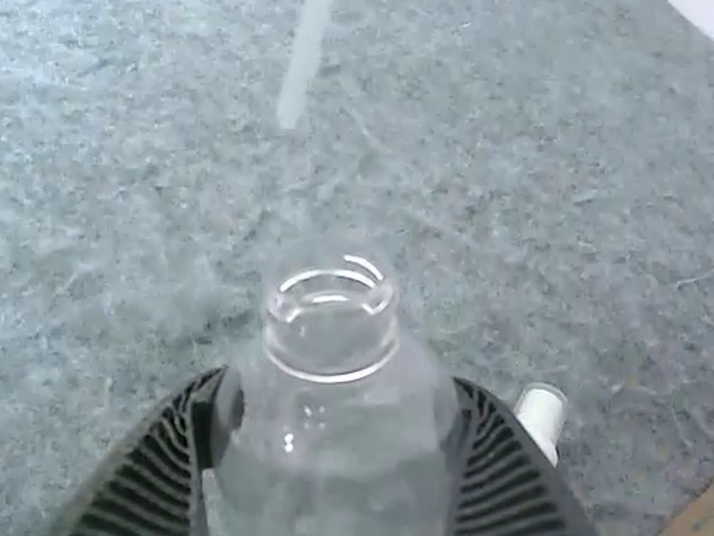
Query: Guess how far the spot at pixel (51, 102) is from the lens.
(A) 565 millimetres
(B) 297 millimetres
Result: B
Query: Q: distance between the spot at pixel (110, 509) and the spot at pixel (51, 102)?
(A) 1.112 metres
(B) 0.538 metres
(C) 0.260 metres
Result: C
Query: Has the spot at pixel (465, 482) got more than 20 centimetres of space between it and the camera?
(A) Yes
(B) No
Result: B
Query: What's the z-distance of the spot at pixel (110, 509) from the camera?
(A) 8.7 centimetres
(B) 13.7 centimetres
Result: A
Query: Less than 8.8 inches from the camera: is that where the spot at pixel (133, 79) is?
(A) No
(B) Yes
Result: A
